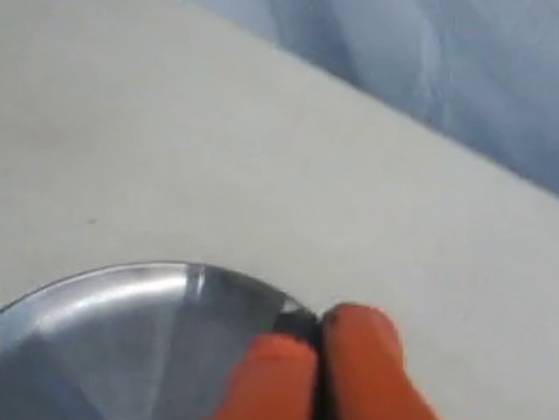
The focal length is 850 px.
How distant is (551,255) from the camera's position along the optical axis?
595 millimetres

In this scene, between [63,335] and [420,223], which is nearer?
[63,335]

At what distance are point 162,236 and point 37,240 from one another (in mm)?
84

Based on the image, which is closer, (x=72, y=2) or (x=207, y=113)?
(x=207, y=113)

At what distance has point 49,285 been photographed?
1.796ft

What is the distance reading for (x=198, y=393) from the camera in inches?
20.22

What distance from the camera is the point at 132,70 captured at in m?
0.736

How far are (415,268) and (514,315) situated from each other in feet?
0.236

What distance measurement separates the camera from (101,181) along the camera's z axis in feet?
2.102

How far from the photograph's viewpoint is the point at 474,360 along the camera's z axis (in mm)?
534

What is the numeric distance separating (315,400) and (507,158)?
76.5 centimetres

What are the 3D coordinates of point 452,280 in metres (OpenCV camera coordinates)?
(0.117, 0.047, 0.578)

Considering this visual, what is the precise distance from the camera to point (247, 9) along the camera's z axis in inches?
41.56

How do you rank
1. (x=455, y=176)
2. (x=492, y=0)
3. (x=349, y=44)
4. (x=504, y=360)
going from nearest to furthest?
1. (x=504, y=360)
2. (x=455, y=176)
3. (x=492, y=0)
4. (x=349, y=44)

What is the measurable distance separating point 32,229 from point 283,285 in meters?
0.180

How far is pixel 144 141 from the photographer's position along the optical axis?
0.672m

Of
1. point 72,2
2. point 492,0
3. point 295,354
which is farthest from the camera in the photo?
point 72,2

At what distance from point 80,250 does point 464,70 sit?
0.414 m

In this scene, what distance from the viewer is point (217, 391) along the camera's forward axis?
1.688 ft

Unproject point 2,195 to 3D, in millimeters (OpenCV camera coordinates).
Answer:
(-198, -11, 629)

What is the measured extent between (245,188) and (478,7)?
0.956 feet

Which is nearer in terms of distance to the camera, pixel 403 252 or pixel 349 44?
pixel 403 252

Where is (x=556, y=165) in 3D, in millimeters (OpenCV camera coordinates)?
(258, -41, 784)
